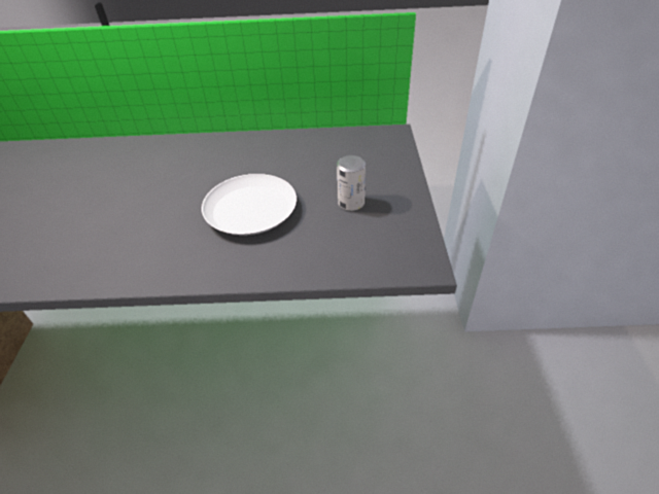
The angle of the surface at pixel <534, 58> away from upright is 0°.
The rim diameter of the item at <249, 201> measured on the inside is 22.4 centimeters.
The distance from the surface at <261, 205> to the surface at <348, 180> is 23.6 centimeters.
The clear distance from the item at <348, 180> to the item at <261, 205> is 10.3 centimeters.
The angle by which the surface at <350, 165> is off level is 2°.
